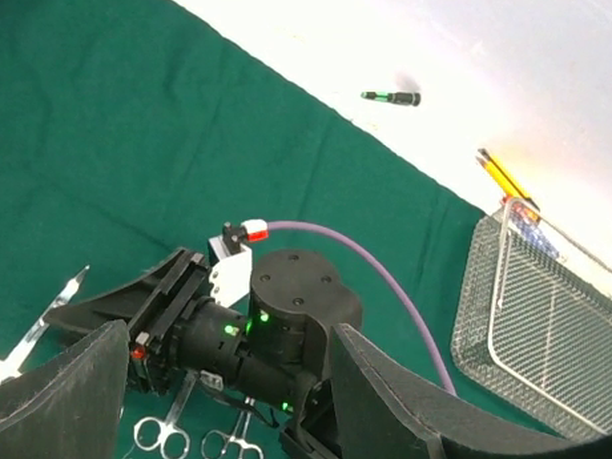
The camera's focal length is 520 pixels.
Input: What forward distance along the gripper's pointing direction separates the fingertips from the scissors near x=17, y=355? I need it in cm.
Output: 14.1 cm
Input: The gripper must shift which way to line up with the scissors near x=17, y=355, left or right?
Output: left
